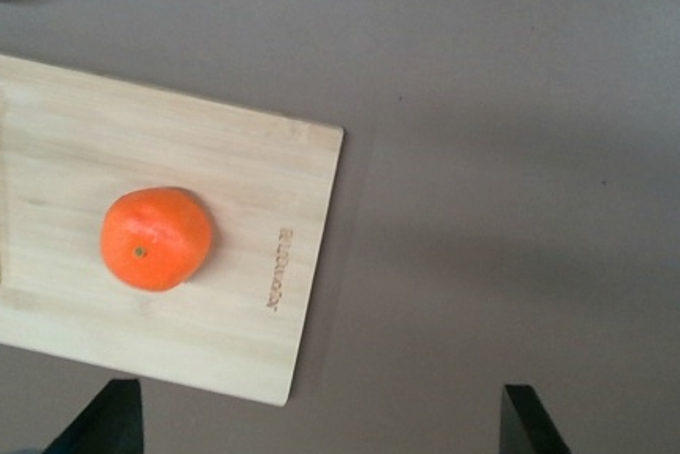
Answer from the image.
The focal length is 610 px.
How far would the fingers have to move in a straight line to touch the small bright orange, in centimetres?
28.8
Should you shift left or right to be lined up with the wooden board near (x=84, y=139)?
left
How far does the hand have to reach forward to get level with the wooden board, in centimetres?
30.2
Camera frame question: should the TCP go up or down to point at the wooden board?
up
